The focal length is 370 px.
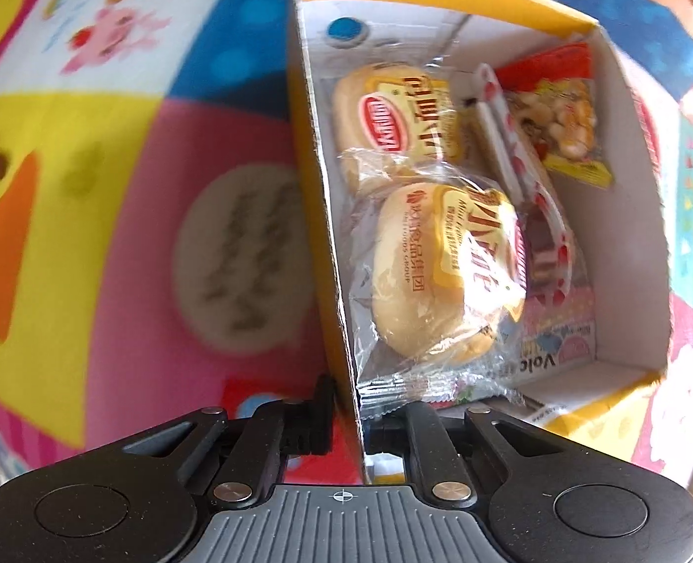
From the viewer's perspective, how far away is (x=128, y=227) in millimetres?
151

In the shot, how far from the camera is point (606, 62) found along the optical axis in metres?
0.130

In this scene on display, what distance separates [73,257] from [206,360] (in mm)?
84

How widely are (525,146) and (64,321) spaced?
23.4 centimetres

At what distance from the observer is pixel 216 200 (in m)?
0.160

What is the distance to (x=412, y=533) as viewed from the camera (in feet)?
0.155

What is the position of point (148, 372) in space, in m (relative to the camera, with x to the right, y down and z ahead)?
(-0.091, 0.041, 0.152)

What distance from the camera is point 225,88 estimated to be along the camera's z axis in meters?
0.160

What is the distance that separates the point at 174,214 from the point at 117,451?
11.9 cm

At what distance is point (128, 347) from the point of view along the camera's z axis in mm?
151

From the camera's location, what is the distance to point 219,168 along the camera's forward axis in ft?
0.525

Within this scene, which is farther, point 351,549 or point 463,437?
point 463,437

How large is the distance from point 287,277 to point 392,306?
0.061 metres

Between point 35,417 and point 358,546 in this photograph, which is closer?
point 358,546

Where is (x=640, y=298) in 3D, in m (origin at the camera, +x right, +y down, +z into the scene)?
(0.146, 0.007, 0.144)

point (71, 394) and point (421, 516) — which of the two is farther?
point (71, 394)

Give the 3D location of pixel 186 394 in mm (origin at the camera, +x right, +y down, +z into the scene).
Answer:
(-73, 51, 156)

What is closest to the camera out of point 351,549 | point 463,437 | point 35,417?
point 351,549

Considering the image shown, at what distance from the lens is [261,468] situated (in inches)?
2.51

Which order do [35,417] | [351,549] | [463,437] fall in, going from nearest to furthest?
[351,549]
[463,437]
[35,417]

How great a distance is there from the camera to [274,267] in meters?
0.164

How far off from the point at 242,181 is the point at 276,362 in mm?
83

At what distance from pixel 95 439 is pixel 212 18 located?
0.750ft
